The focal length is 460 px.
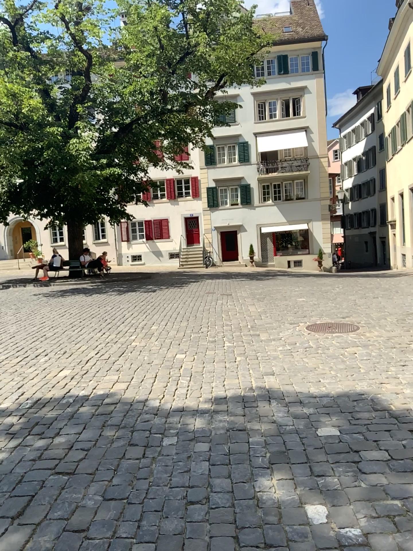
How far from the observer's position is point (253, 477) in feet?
9.40

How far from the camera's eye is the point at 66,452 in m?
3.35

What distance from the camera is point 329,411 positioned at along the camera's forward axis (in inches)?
150

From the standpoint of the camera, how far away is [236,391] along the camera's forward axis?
4.39m

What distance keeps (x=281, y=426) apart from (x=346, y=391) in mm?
926

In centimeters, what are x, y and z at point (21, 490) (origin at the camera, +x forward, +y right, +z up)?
(285, -115, -134)

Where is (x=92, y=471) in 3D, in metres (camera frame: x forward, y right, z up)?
(3.04, -0.76, -1.30)

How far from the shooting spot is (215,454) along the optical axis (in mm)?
3186

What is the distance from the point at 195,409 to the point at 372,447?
1.51 metres

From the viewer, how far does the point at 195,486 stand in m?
2.79

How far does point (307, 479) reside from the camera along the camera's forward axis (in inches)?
111

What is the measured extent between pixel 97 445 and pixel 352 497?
1832 millimetres

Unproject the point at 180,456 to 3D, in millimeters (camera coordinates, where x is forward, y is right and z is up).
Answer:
(3182, -184, -1259)

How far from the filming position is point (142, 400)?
14.2 feet

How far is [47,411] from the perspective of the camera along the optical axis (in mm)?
4195
